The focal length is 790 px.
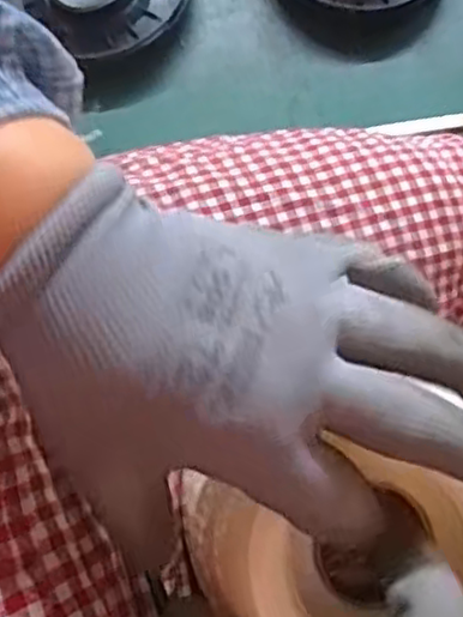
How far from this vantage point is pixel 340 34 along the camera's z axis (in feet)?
1.731

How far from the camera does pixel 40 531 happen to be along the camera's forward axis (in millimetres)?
271

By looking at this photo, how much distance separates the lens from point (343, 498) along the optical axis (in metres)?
0.248

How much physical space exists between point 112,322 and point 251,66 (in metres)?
0.346

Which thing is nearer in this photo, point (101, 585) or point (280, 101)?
point (101, 585)

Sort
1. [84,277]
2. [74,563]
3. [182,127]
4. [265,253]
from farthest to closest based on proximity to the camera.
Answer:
[182,127]
[74,563]
[265,253]
[84,277]

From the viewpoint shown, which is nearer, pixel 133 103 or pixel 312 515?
pixel 312 515

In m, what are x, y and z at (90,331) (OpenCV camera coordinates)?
(-0.040, 0.006, 0.227)

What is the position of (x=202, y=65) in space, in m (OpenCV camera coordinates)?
(-0.020, -0.167, 0.528)

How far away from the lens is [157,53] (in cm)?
52.4

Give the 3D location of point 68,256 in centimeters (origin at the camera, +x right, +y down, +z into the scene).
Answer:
(-4.6, -1.5, 22.6)

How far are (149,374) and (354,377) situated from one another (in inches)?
2.46

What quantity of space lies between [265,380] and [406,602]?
7.8 cm

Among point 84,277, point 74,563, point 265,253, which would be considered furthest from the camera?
point 74,563

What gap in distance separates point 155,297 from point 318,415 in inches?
2.35

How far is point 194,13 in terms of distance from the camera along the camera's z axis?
0.535 m

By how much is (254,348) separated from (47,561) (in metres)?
0.101

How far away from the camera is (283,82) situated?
52.0 cm

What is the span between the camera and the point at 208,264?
0.800 feet

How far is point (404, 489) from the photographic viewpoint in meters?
0.290

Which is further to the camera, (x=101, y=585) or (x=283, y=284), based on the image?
(x=101, y=585)

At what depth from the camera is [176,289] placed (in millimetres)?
237

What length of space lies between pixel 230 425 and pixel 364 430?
0.138 feet
